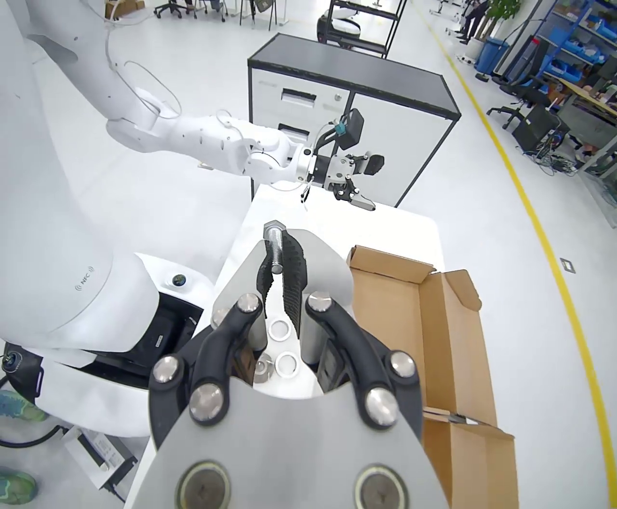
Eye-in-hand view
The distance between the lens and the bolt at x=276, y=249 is thirteen centimetres.
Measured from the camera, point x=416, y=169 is ninety-four centimetres away.
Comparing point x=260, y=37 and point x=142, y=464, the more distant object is point x=260, y=37.
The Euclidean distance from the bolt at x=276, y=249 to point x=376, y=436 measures nine centimetres.
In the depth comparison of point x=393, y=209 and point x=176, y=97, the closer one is point x=393, y=209.
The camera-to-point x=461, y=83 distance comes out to three hundred fifty-four centimetres.
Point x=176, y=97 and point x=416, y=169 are two hundred eighteen centimetres apart.
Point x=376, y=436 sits five centimetres from the camera.
